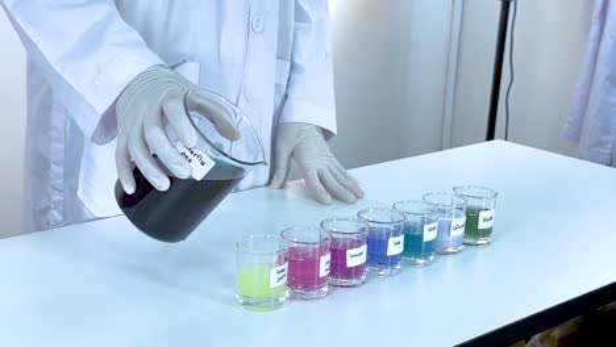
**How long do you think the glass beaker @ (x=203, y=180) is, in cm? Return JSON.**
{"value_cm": 14.4}

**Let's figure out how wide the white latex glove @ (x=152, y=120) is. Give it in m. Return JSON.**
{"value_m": 0.119}

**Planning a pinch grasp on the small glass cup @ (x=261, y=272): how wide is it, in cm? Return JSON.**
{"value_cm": 4.5}

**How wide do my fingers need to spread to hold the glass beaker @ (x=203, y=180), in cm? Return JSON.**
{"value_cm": 8.6}

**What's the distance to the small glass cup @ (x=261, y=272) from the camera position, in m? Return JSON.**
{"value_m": 1.141}

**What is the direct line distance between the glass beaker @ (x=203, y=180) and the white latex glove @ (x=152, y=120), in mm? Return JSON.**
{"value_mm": 94}

